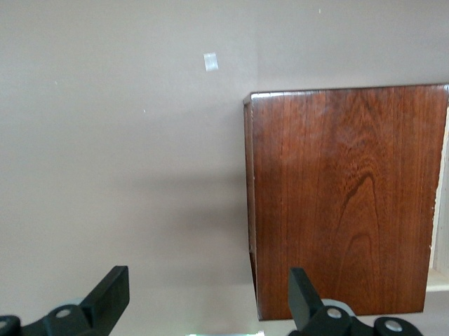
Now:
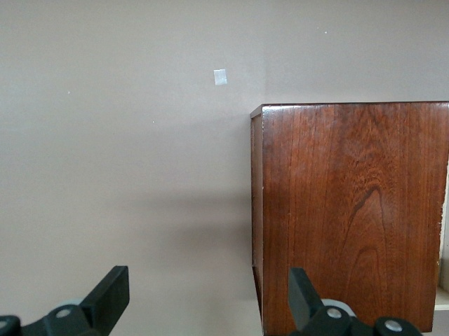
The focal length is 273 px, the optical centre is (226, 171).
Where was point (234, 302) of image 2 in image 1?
[233, 286]
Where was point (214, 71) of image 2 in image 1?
[204, 56]
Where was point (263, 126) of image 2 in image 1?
[252, 115]
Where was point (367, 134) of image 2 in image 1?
[359, 120]
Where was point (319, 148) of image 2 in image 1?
[311, 136]
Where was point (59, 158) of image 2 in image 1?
[52, 151]
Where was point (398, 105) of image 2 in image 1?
[392, 89]
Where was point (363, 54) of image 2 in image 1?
[359, 33]
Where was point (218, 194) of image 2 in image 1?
[213, 182]
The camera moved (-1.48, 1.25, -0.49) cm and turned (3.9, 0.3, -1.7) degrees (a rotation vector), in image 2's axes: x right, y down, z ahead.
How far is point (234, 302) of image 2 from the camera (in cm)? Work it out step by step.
In image 1: (233, 286)
Lens distortion: small
With the camera's turn undone = (233, 286) rotated by (-3.9, -0.3, 1.7) degrees = (228, 309)
Disparity in y = 309 - 302 = 7 px, too small to triangulate
Depth by eye ≈ 62.2 cm
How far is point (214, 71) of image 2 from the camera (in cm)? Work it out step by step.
In image 1: (204, 56)
Lens distortion: small
With the camera's turn undone = (204, 56) rotated by (-3.9, -0.3, 1.7) degrees = (206, 77)
Disparity in x = 206 - 214 = -8 px, too small to triangulate
Depth by eye ≈ 55.0 cm
